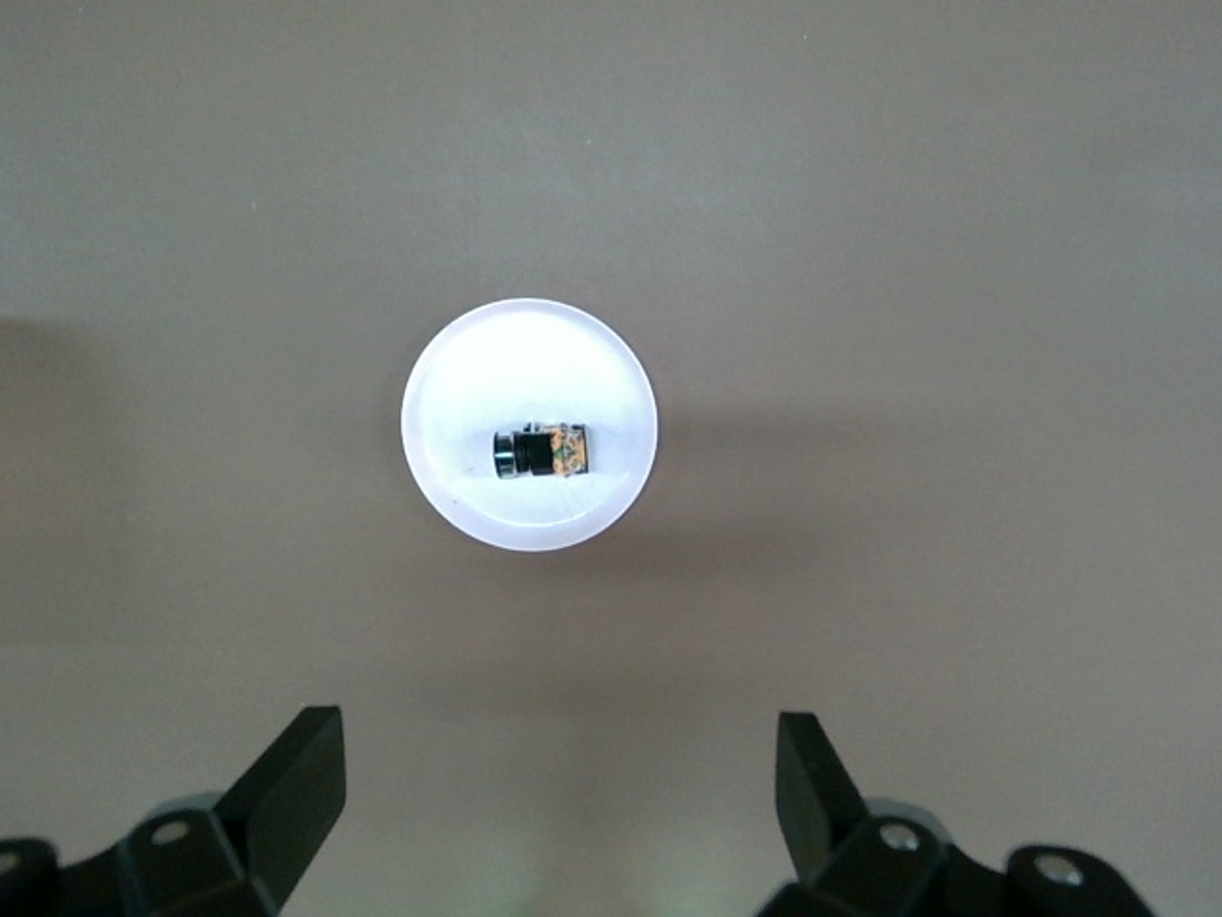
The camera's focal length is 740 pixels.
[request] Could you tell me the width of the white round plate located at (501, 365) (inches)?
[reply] 7.3
